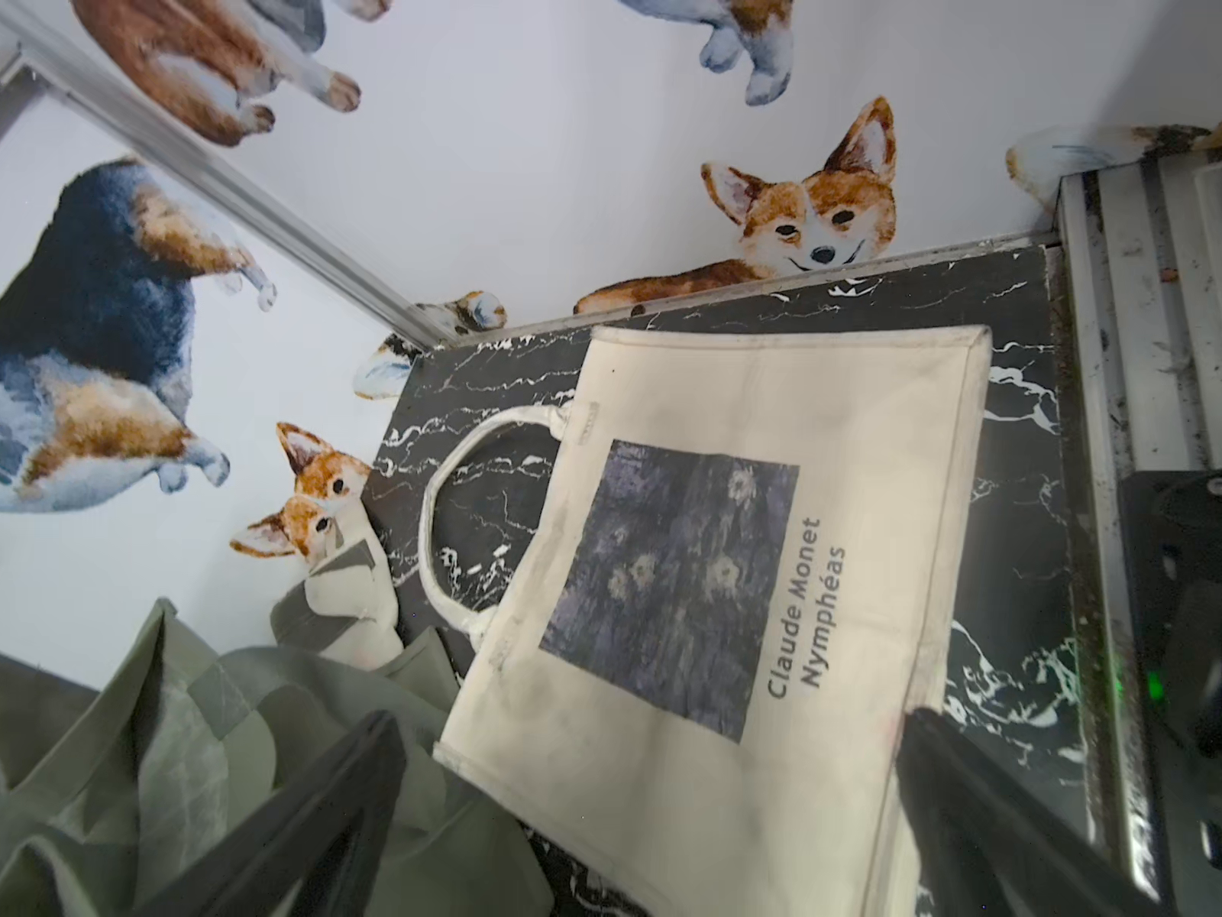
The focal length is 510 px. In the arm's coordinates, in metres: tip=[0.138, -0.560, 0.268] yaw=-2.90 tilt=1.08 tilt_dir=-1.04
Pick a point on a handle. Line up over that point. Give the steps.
Handle: at (463, 619)
Going straight down, the gripper lands at: (862, 760)
Gap right in the image ≈ -0.297 m
Gap up in the image ≈ 0.100 m
Image right, in the arm's axes = (cos(yaw), sin(yaw)) = (cos(-2.90), sin(-2.90)) = (-0.971, -0.239)
Image up, in the arm's axes = (-sin(yaw), cos(yaw)) = (0.239, -0.971)
Move = gap right × image right + gap up × image up = -0.297 × (-0.971, -0.239) + 0.100 × (0.239, -0.971) = (0.312, -0.026) m
New position = tip + move = (0.138, -0.560) + (0.312, -0.026) = (0.450, -0.586) m
Distance to move = √(0.312² + (-0.026)²) = 0.313 m
Lined up before moving (within 0.02 m)? 0.313 ≥ 0.02, so no
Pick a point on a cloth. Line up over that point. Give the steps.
Cloth: at (693, 685)
Going straight down, the gripper lands at: (862, 760)
Gap right in the image ≈ -0.098 m
Gap up in the image ≈ 0.042 m
Image right, in the arm's axes = (cos(yaw), sin(yaw)) = (cos(-2.90), sin(-2.90)) = (-0.971, -0.239)
Image up, in the arm's axes = (-sin(yaw), cos(yaw)) = (0.239, -0.971)
Move = gap right × image right + gap up × image up = -0.098 × (-0.971, -0.239) + 0.042 × (0.239, -0.971) = (0.105, -0.017) m
New position = tip + move = (0.138, -0.560) + (0.105, -0.017) = (0.243, -0.577) m
Distance to move = √(0.105² + (-0.017)²) = 0.106 m
Lined up before moving (within 0.02 m)? 0.106 ≥ 0.02, so no
